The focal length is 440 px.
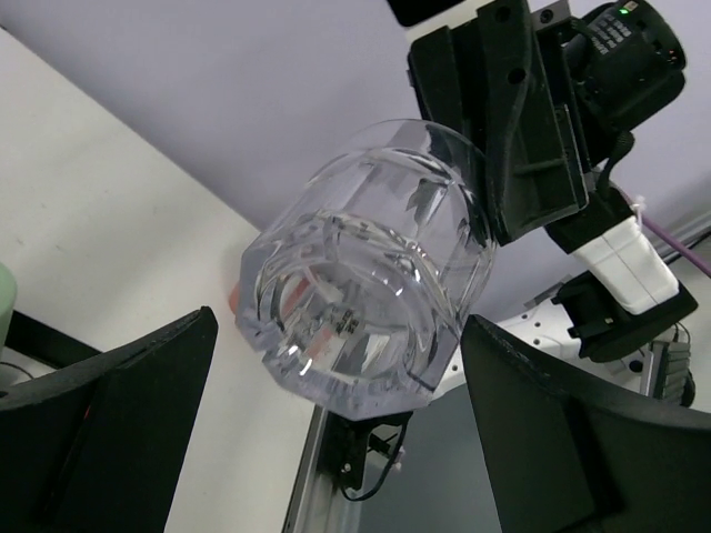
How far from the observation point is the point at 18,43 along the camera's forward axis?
62.9 cm

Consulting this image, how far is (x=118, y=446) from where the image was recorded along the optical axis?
9.0cm

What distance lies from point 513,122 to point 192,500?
1.461 feet

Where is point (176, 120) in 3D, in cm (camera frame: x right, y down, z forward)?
(-29.8, -25.0, 72.4)

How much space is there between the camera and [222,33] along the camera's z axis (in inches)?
25.25

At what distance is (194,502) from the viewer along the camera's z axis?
1.405ft

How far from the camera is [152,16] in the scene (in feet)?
2.104

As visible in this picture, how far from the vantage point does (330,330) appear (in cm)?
13.8

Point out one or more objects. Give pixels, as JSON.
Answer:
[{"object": "glass", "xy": [367, 294]}]

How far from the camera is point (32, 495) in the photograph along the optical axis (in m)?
0.067

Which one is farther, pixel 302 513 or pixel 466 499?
pixel 466 499

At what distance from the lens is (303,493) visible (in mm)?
511

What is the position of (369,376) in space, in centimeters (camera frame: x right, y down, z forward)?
(0.5, 3.4, 13.6)

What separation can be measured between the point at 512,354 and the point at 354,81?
0.629m

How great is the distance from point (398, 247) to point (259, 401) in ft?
1.582

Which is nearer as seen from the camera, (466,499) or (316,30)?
(316,30)

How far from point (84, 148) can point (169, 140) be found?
0.547 ft

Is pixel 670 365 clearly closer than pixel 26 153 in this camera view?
No
